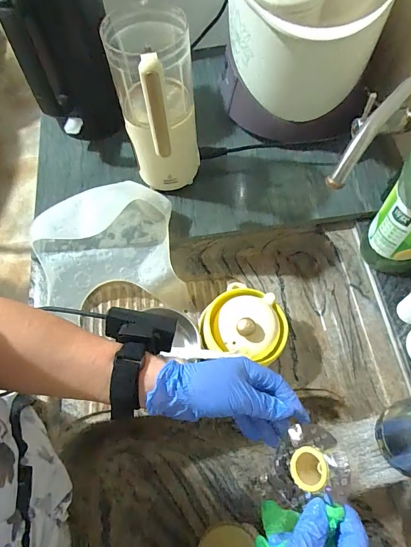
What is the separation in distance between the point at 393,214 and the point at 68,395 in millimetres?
442

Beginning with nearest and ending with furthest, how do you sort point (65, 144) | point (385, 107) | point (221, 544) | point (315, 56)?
1. point (385, 107)
2. point (221, 544)
3. point (315, 56)
4. point (65, 144)

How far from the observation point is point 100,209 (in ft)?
1.874

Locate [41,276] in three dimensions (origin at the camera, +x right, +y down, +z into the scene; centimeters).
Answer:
(-27.4, 0.7, 59.3)

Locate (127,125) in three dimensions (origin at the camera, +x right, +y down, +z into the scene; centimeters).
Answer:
(-11.6, -21.6, 55.0)

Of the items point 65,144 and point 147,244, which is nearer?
point 147,244

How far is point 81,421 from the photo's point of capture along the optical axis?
0.503 meters

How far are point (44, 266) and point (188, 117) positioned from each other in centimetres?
32.4

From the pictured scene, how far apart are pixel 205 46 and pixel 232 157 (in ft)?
1.036

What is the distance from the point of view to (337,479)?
0.934ft

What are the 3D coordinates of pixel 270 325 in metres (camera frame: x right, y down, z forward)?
(0.099, 0.082, 0.544)

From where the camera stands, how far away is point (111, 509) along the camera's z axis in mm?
568

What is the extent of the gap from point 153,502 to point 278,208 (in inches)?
22.18

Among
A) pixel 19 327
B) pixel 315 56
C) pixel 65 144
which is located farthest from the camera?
pixel 65 144

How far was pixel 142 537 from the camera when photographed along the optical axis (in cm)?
57.7

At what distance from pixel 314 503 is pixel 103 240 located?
1.572 feet

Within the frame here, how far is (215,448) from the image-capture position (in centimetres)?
62.5

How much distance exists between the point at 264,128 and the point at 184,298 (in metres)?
0.330

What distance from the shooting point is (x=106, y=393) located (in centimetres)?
31.5

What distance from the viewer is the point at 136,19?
0.503m

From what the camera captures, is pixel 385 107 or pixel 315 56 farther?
pixel 315 56

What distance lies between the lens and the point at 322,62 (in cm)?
59.3

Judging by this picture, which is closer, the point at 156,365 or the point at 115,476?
the point at 156,365
